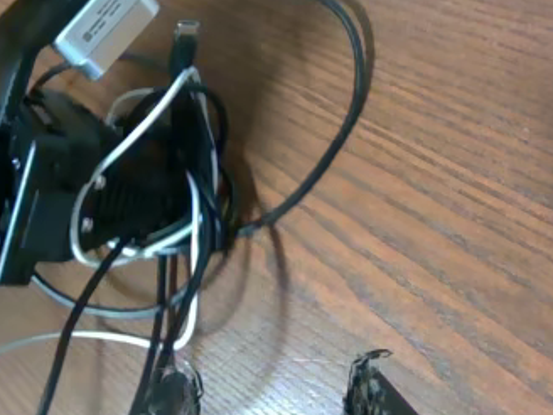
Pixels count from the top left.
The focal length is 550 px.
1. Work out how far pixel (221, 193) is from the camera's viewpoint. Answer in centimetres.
29.6 centimetres
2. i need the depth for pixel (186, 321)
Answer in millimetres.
284 millimetres
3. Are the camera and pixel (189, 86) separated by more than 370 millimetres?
No
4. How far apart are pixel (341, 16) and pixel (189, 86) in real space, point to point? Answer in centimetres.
9.6 centimetres
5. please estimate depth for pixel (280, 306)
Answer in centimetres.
26.9 centimetres
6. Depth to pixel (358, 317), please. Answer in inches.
10.0 inches
